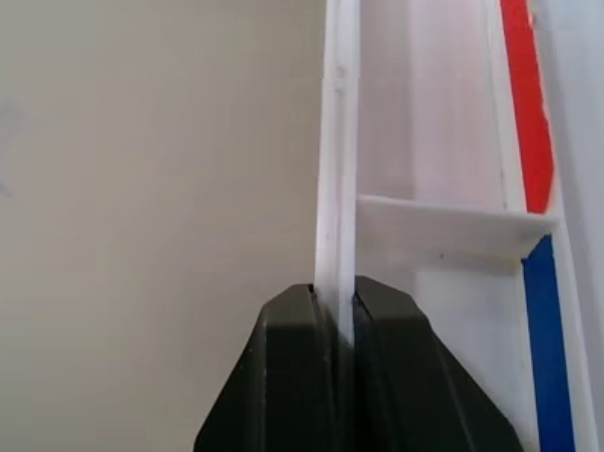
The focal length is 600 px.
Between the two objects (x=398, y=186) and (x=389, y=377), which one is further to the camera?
(x=398, y=186)

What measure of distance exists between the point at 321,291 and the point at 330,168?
0.02 m

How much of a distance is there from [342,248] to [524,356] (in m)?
0.04

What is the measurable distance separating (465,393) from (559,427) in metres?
0.05

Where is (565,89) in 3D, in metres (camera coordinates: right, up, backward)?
(0.059, 0.031, -0.137)

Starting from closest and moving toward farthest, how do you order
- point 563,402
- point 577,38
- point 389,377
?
1. point 389,377
2. point 563,402
3. point 577,38

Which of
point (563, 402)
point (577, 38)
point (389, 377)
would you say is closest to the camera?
point (389, 377)

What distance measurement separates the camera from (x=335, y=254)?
0.09m

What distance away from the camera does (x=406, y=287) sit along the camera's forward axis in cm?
11.6

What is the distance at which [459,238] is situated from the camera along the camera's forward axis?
0.389 feet

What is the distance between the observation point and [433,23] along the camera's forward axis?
5.86 inches

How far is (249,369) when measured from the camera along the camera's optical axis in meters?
0.07

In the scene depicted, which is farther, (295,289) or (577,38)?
(577,38)

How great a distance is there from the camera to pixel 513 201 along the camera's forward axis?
12.5cm

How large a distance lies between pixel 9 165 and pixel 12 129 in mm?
10

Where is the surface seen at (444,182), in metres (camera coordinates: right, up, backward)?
(0.030, 0.009, -0.129)

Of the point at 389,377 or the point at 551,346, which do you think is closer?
the point at 389,377

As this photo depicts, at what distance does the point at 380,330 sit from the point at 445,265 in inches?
1.92

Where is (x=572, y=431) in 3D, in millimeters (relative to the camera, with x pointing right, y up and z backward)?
(47, -35, -102)

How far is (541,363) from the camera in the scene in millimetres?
109

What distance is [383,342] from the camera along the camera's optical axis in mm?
73

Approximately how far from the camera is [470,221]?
115 mm

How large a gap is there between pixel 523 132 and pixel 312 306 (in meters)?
0.08
